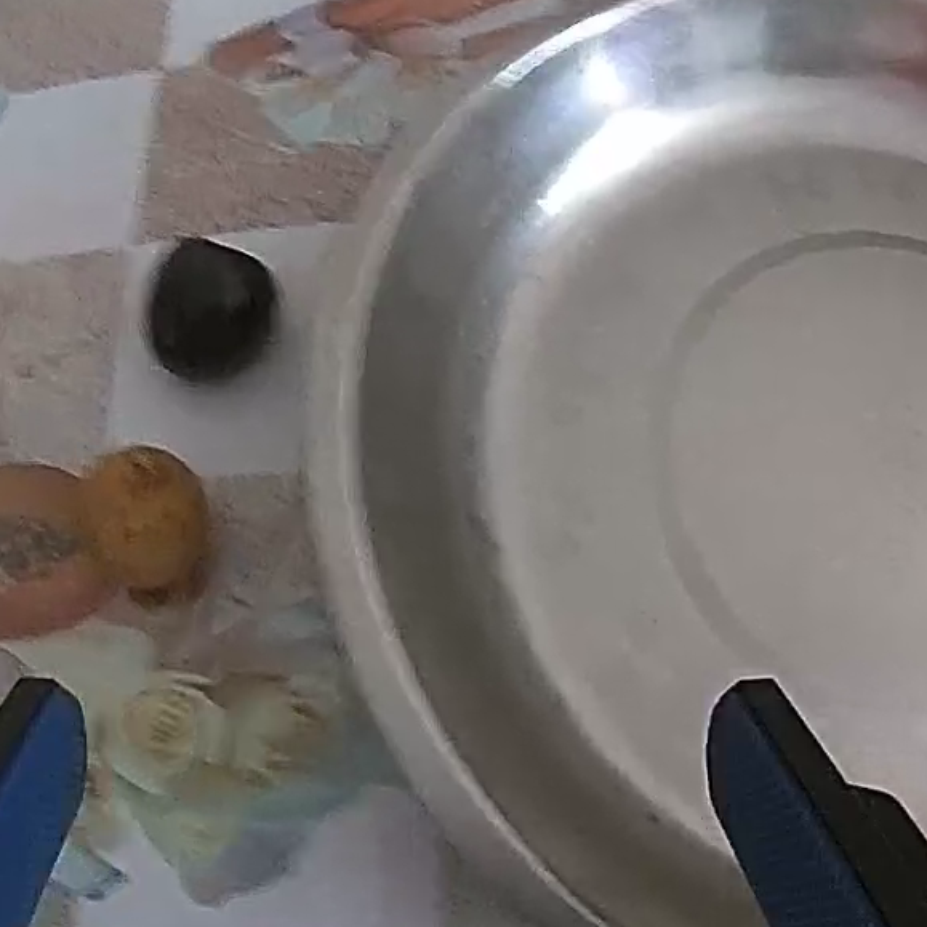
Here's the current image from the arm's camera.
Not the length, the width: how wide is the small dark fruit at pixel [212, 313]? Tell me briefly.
I'd say 2.7 cm.
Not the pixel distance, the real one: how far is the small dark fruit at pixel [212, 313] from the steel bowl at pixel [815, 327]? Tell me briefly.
Looks like 12.8 cm.
